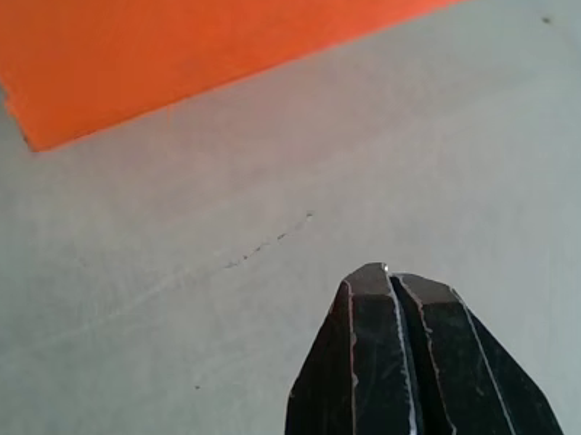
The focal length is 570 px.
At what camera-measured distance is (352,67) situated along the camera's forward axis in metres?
0.20

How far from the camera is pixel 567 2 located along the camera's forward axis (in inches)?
9.15

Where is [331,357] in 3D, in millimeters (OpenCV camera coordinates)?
(5, 17, 70)

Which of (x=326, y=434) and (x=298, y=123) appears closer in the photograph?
(x=326, y=434)

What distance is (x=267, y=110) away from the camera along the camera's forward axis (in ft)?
0.61

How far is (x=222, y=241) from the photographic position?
0.16m

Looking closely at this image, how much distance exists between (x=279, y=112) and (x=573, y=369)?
0.12 meters

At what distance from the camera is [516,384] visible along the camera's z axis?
6.5 cm

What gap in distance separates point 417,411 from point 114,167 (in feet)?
0.42

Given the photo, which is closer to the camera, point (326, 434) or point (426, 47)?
point (326, 434)

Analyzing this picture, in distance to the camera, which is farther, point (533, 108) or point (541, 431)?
point (533, 108)

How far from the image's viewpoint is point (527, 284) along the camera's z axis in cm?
17.1

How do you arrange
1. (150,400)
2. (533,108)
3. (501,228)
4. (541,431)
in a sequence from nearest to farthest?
(541,431)
(150,400)
(501,228)
(533,108)

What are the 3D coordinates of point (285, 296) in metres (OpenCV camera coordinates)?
(-0.001, 0.022, 0.159)

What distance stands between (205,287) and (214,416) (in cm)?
3.4

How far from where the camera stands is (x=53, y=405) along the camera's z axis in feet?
0.45

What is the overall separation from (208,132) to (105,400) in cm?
8.2

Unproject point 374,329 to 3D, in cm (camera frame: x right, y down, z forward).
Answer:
(1.1, 1.4, 7.2)

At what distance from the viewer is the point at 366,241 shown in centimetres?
17.1

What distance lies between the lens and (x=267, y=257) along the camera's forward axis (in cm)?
16.4

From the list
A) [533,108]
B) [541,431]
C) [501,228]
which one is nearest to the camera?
[541,431]

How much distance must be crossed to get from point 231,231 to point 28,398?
0.06 m

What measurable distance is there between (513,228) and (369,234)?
49 mm
